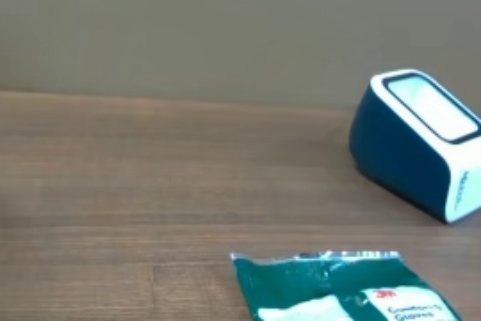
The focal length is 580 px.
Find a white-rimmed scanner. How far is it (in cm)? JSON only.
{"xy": [424, 147], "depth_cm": 46.5}
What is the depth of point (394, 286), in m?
0.388
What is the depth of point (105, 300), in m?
0.354
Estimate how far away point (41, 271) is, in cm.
37.0
